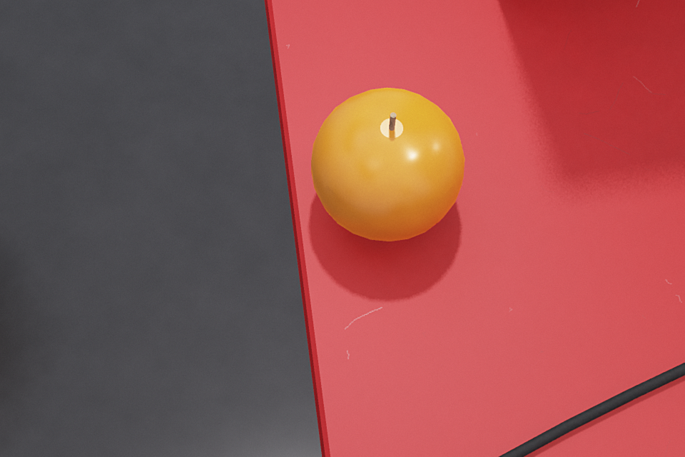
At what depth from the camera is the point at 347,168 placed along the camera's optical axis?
596mm

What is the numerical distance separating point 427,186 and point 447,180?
11 mm

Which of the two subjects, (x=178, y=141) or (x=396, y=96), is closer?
(x=396, y=96)

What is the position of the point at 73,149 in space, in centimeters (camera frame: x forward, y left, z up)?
(154.5, 28.6, 8.4)

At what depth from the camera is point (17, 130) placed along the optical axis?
5.097 feet

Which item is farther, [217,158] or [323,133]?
[217,158]

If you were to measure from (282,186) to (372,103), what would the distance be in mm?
930

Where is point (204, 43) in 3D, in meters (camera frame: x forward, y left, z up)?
(1.611, 0.153, 0.205)

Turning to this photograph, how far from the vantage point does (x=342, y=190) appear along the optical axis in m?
0.600

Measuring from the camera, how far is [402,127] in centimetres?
59.7

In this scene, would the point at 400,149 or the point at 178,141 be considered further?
the point at 178,141

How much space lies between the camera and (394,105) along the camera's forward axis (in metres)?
0.603

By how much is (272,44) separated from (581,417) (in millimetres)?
228

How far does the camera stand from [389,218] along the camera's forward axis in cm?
60.0

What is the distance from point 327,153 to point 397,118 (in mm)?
32

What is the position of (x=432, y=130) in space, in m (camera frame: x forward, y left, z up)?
(0.601, -0.037, 0.040)

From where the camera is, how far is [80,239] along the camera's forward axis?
149.7 cm

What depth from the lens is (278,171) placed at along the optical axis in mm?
1540

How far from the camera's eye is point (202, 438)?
4.604 ft

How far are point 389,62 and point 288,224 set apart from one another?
2.739 feet

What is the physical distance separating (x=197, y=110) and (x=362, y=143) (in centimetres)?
99.4
